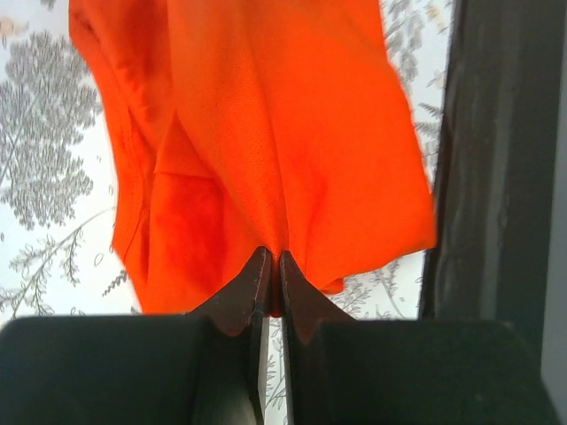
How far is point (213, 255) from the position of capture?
20.5 cm

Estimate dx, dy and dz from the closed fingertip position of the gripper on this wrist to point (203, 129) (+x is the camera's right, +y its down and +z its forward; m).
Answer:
(-0.030, -0.055, 0.001)

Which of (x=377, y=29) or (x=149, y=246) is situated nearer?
(x=149, y=246)

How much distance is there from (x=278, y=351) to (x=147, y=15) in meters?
0.238

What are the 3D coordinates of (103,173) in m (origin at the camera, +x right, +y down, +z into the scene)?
(-0.109, -0.027, 0.218)

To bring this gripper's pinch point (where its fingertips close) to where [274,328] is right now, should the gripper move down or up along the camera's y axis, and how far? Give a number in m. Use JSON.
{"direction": "down", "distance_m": 0.061}

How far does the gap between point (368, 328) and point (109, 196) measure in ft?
0.717

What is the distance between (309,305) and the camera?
3.37 inches

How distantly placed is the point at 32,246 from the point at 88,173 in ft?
0.175

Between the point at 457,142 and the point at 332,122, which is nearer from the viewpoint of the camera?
the point at 332,122

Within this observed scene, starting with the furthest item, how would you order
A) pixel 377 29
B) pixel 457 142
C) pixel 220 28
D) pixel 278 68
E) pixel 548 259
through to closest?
pixel 548 259, pixel 457 142, pixel 377 29, pixel 278 68, pixel 220 28

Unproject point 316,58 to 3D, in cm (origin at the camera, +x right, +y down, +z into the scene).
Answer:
(2.4, -9.3, 20.5)

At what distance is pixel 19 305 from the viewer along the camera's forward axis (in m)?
0.201

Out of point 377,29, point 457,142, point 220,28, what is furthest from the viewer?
point 457,142

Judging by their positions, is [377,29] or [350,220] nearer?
[350,220]

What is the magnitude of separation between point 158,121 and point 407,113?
0.158 meters

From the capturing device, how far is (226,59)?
0.144m

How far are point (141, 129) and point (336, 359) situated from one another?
20.7 cm

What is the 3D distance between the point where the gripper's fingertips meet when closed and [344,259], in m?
0.065

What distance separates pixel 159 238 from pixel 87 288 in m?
0.059

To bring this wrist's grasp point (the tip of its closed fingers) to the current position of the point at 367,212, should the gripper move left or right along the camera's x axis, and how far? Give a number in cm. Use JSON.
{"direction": "right", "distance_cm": 5.6}

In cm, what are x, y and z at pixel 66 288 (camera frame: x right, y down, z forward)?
(-12.7, 4.4, 20.8)

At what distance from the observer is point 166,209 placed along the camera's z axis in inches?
7.98

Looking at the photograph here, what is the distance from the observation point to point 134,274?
21.0 cm

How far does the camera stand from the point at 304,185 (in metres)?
0.199

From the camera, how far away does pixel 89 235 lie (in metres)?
0.213

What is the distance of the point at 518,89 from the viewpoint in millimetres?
324
